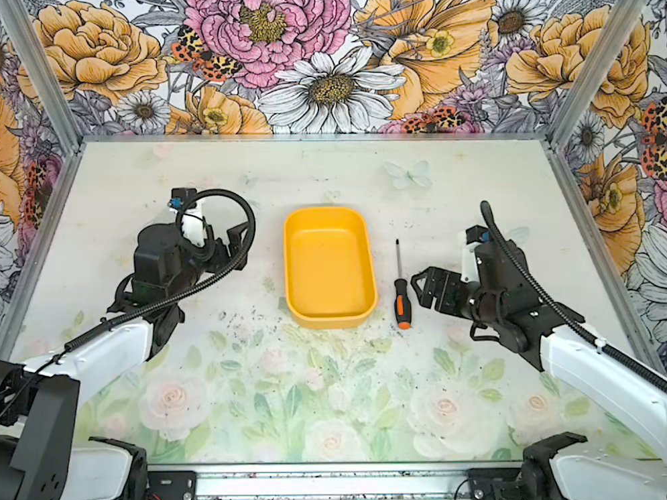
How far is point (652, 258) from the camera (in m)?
0.96
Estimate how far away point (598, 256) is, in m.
1.06
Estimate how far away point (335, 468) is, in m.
0.80
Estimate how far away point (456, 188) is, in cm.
116.0
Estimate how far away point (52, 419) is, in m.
0.44
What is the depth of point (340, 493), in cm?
76.9
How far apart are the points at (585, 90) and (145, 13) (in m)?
0.98
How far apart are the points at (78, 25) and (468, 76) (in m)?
0.84
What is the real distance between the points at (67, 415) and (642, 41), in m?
1.13
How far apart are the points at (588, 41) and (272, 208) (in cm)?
76.0
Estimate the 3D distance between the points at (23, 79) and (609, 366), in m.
1.13
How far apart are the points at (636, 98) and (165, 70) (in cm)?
97.8
